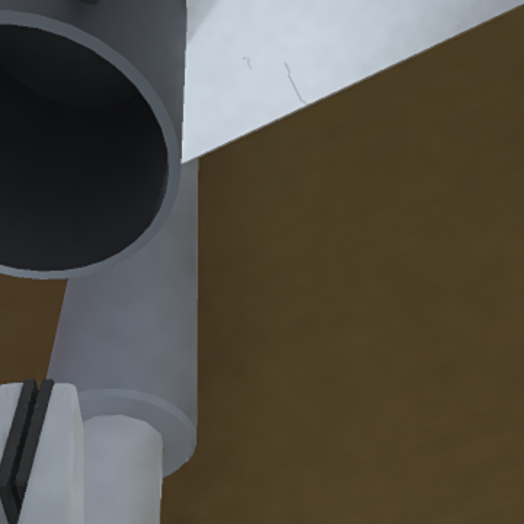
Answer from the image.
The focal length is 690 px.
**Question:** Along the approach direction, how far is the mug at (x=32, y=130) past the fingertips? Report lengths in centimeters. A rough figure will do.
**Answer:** 15 centimeters

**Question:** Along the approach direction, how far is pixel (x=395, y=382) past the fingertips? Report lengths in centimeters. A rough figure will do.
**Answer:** 24 centimeters

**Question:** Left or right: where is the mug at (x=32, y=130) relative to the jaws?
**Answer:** left

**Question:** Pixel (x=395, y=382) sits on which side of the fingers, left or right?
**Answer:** right

